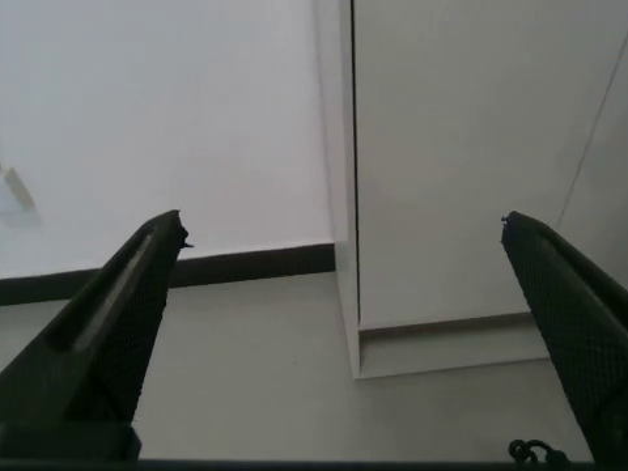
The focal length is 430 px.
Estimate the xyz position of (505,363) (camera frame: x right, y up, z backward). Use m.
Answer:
(0.263, -0.176, -0.590)

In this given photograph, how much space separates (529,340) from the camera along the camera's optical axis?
23.22 inches

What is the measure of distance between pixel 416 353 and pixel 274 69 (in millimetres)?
417

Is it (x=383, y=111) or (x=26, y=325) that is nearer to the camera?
(x=383, y=111)

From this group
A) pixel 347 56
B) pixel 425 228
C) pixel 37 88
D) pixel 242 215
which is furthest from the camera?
pixel 242 215

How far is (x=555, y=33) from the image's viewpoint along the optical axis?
314mm

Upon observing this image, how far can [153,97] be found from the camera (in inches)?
21.14

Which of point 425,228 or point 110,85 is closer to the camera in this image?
point 425,228

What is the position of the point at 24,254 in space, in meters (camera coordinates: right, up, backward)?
(-0.450, -0.030, -0.655)

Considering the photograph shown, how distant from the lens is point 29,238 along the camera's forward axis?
0.640 metres

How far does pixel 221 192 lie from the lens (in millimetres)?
623

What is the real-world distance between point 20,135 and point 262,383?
45.6 centimetres

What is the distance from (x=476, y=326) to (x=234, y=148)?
16.57 inches

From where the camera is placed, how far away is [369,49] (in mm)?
307

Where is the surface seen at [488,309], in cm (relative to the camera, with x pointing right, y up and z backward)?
(20.3, -8.6, -50.0)

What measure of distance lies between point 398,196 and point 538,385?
0.363 metres

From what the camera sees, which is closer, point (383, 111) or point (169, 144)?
point (383, 111)

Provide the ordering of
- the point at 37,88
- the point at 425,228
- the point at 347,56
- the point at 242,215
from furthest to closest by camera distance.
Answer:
the point at 242,215, the point at 37,88, the point at 425,228, the point at 347,56

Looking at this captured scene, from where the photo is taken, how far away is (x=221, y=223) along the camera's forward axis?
65.4cm

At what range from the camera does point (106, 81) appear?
20.51 inches

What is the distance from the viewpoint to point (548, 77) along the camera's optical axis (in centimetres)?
33.4

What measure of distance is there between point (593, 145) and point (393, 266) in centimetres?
20.8

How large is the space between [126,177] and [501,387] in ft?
1.914
